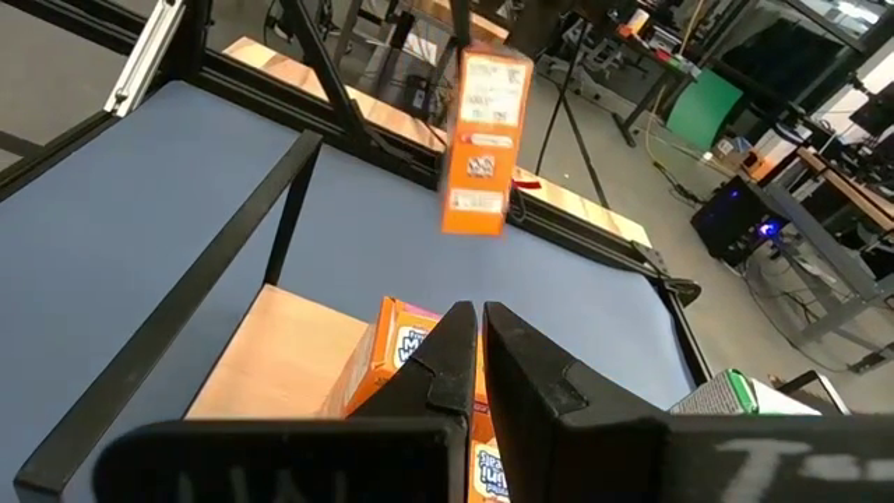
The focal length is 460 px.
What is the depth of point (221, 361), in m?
0.285
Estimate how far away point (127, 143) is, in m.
0.443
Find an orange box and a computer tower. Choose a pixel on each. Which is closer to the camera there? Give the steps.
Orange box: at (495, 83), depth ~ 27.7 cm
Computer tower: at (734, 222), depth ~ 326.9 cm
Depths: 27.7 < 326.9
Closer to the camera: orange box
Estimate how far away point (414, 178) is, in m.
0.623
